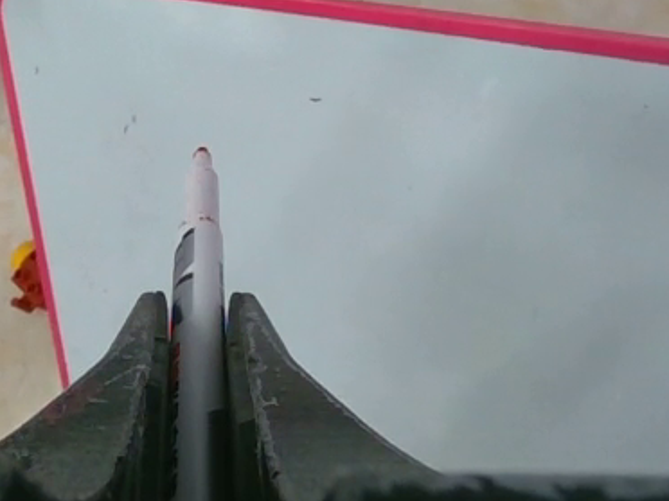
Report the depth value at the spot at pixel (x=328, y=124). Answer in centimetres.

Its depth is about 26.8 centimetres.

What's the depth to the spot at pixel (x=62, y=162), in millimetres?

It's about 338 millimetres away.

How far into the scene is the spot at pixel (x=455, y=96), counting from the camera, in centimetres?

It's roughly 24.0 centimetres from the lens.

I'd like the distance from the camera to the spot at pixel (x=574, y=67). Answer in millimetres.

I'd say 218 millimetres.

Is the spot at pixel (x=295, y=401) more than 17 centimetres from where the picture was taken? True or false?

False.

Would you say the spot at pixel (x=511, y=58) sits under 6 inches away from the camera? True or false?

False.

